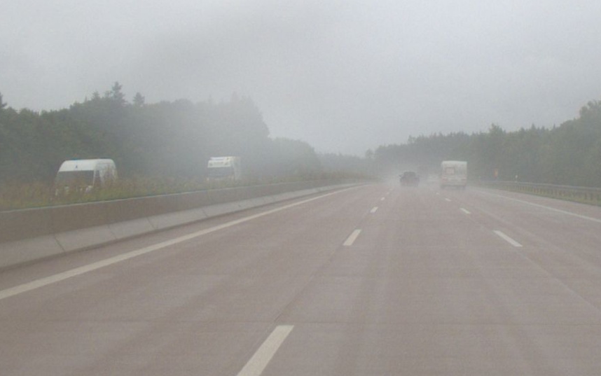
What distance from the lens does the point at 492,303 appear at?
13.1m

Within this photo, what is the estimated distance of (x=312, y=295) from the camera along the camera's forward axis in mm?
13838

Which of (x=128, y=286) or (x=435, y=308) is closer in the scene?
(x=435, y=308)

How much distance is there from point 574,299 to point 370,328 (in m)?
3.47

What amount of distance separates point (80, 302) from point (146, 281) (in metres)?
2.25

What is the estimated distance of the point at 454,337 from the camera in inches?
402

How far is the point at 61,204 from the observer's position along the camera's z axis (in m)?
21.2

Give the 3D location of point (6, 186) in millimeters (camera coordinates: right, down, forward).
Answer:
(-5023, -35, 20355)

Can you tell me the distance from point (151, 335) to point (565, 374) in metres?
4.00

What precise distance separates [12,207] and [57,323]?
7.37 metres

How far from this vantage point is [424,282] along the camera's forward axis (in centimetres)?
1538

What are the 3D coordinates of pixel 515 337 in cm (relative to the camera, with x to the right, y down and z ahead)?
(198, 132, 1034)

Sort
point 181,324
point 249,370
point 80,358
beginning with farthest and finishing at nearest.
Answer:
point 181,324 > point 80,358 > point 249,370

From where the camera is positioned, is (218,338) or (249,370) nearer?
(249,370)

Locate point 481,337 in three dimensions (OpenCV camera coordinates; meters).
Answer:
(1.64, 1.30, 10.16)

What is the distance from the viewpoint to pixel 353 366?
351 inches

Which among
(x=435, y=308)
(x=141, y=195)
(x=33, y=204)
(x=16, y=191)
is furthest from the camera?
(x=141, y=195)

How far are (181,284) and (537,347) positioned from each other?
6.64 metres

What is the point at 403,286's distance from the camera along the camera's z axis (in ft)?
48.0

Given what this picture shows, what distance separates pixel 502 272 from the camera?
17066 millimetres

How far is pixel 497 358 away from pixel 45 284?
26.0ft

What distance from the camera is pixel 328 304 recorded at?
499 inches

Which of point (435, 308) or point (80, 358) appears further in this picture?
point (435, 308)
